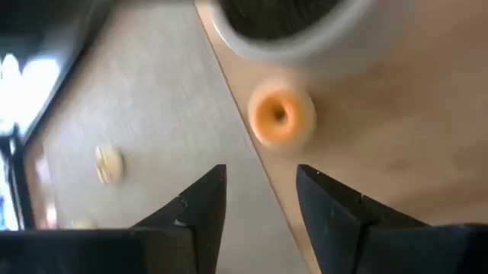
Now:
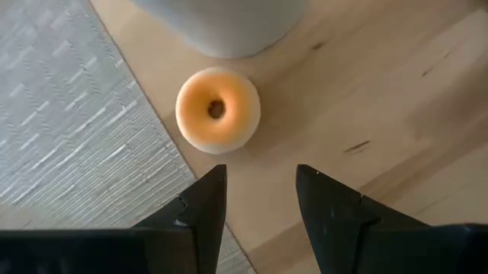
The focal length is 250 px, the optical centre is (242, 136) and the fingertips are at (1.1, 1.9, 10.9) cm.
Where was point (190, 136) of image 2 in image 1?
[259, 134]
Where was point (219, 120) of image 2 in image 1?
[282, 125]
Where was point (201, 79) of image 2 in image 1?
[271, 92]
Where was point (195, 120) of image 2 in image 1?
[263, 122]
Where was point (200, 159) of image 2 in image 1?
[266, 154]
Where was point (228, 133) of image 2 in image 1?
[286, 137]
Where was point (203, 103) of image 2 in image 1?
[271, 110]
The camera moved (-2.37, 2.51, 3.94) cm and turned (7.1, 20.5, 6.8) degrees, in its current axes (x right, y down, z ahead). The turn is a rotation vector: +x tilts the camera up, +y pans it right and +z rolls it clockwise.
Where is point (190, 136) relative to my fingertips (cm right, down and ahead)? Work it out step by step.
In image 1: (259, 134)
Lens distortion: small
With the camera's turn undone = (259, 134) rotated by (-7.1, -20.5, -6.8) degrees = (169, 169)
Shift in y = 169 - 136 = 33 px
Pixels from centre = 169 - 136 = 33 px
Depth = (focal length * move down - pixels from centre * move ahead) / shift = (250 * 2.51 - 33 * 3.94) / 33 = (627.5 - 130.02) / 33 = 497.48 / 33 = 15.1 cm
Right of the camera = (x - centre x) * depth / focal length = (190 - 242) * 15.1 / 250 = -3.1 cm
Down from the camera = (y - centre y) * depth / focal length = (136 - 136) * 15.1 / 250 = 0.0 cm
Offset = (right, down, depth) - fingertips = (-3.1, 0.0, 15.1) - (1.1, 1.9, 10.9) = (-4.2, -1.9, 4.2) cm
Would the fingertips close on that exact spot? no
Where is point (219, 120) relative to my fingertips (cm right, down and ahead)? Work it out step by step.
In image 1: (282, 125)
Lens distortion: small
With the camera's turn undone = (282, 125) rotated by (-7.1, -20.5, -6.8) degrees = (192, 157)
Shift in y = 157 - 120 = 37 px
Pixels from centre = 157 - 136 = 21 px
Depth = (focal length * move down - pixels from centre * move ahead) / shift = (250 * 2.51 - 21 * 3.94) / 37 = (627.5 - 82.74) / 37 = 544.76 / 37 = 14.7 cm
Right of the camera = (x - centre x) * depth / focal length = (219 - 242) * 14.7 / 250 = -1.4 cm
Down from the camera = (y - centre y) * depth / focal length = (120 - 136) * 14.7 / 250 = -0.9 cm
Offset = (right, down, depth) - fingertips = (-1.4, -0.9, 14.7) - (1.1, 1.9, 10.9) = (-2.5, -2.8, 3.8) cm
Would the fingertips close on that exact spot? no
